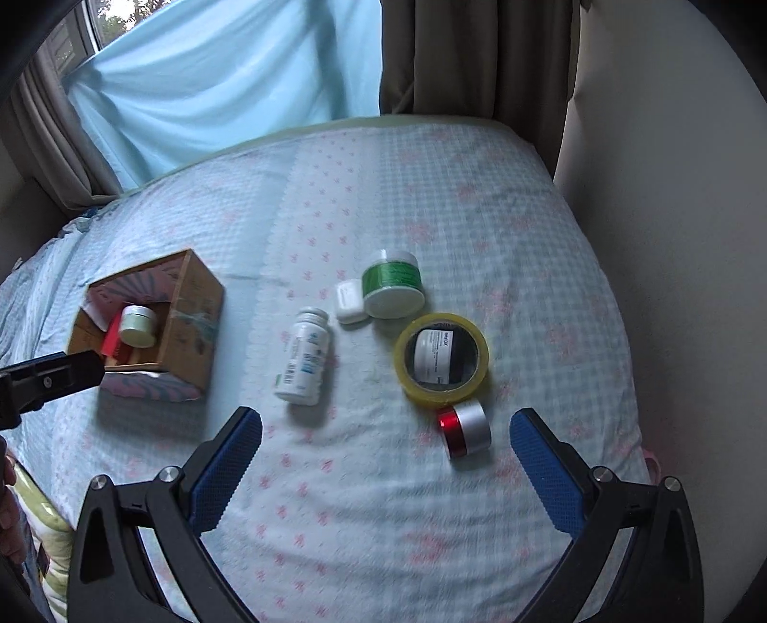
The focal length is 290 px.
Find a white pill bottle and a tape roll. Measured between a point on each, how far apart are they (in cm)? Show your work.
White pill bottle: pixel (299, 381), depth ~ 28.0 cm
Tape roll: pixel (427, 394), depth ~ 26.4 cm
Gap in the image plane ~ 12.4 cm
Depth gap = 28.0 - 26.4 = 1.6 cm
Distance = sqrt(gap in the image plane**2 + depth gap**2) = sqrt(12.4**2 + 1.6**2) = 12.5 cm
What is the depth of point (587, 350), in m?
0.293
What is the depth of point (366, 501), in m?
0.252
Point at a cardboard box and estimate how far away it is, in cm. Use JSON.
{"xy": [150, 371], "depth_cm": 24.8}
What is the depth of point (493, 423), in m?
0.272
